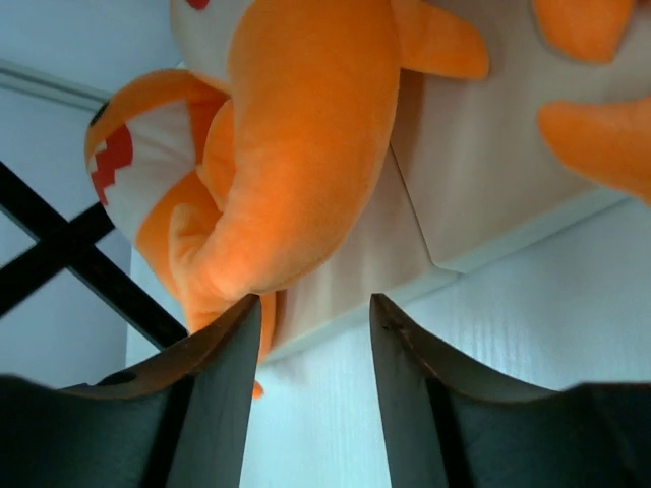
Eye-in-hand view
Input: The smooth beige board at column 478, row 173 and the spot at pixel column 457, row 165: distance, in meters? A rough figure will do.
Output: Roughly 0.01 m.
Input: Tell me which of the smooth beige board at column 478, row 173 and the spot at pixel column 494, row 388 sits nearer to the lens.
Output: The spot at pixel column 494, row 388.
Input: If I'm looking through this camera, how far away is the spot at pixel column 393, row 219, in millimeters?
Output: Roughly 189 mm.
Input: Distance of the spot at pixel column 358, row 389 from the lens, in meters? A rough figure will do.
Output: Roughly 0.23 m.
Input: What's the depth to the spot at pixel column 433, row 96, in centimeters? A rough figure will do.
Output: Roughly 18 cm.
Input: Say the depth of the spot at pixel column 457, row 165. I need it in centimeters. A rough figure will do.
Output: Roughly 17 cm.
